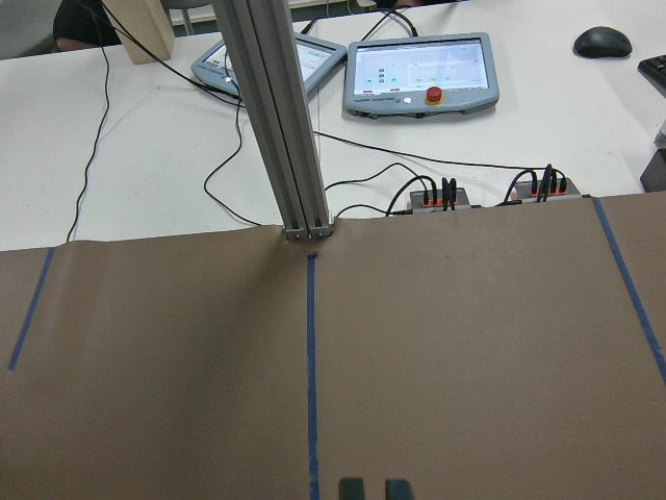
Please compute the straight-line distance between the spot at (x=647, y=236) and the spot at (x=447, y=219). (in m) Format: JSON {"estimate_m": 0.253}
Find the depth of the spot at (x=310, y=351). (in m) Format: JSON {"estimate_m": 0.570}
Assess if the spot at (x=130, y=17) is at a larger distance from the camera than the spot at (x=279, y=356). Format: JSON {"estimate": true}
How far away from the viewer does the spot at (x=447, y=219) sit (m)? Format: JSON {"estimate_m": 0.662}
